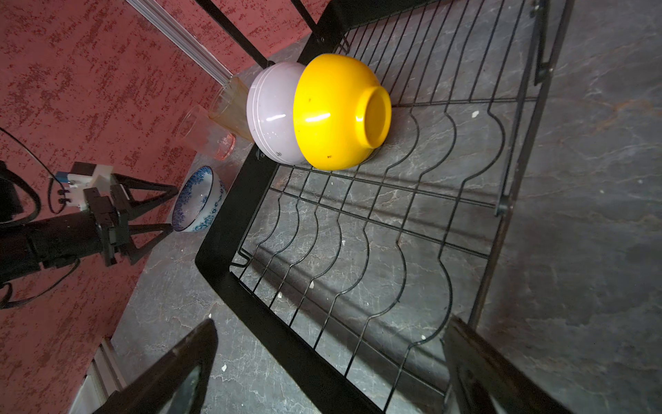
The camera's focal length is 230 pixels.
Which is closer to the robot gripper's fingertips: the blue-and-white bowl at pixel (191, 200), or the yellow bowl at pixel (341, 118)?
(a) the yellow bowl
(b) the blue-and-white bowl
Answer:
a
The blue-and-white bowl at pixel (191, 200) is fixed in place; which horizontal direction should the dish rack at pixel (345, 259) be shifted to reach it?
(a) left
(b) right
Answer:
a
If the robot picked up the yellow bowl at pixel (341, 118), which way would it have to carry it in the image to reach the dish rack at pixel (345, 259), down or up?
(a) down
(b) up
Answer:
a
